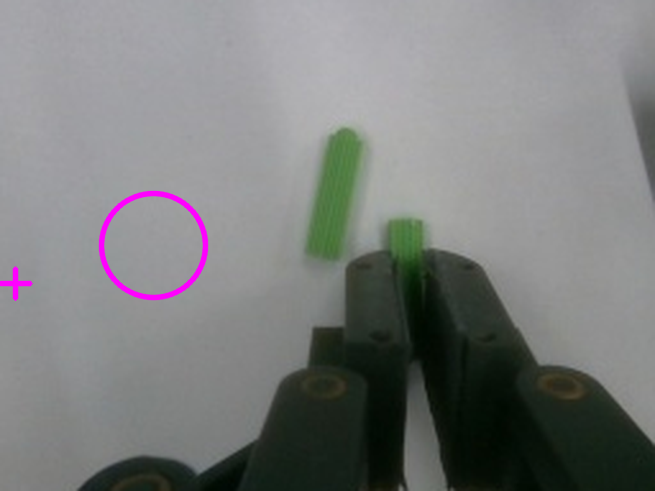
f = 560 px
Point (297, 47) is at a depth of 0.111 metres.
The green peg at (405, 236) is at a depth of 0.109 metres.
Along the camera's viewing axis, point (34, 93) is 0.114 metres out.
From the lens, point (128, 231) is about 0.112 metres away.
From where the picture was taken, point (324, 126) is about 0.111 metres away.
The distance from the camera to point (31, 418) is 0.112 metres.
